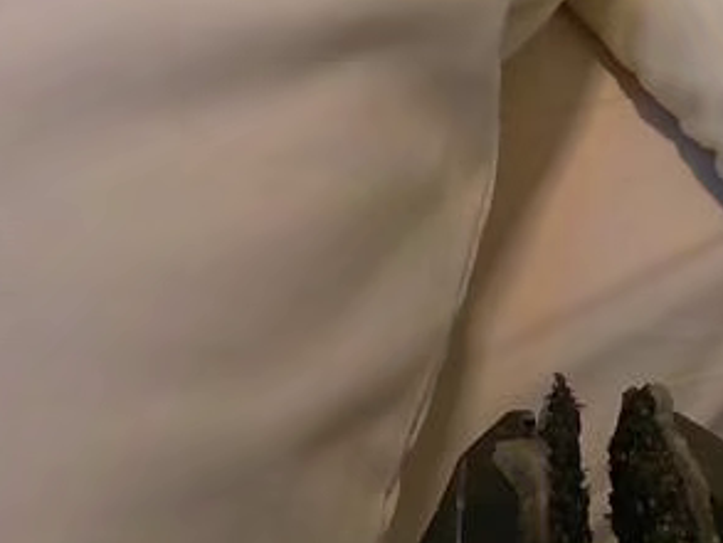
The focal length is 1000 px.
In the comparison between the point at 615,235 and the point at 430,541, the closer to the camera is the point at 430,541.
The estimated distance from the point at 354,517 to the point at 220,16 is 0.075 meters.
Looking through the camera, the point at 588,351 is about 0.242 meters away.
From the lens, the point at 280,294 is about 0.134 meters away.
